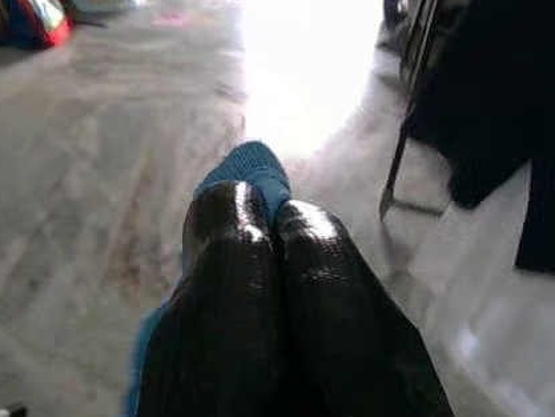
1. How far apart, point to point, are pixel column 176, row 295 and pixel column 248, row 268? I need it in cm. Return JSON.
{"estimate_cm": 1.2}
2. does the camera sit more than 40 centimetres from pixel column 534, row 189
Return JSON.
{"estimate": true}
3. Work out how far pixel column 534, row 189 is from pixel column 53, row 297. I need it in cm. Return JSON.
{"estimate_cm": 76.2}
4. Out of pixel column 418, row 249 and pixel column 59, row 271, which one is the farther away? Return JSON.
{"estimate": "pixel column 418, row 249"}
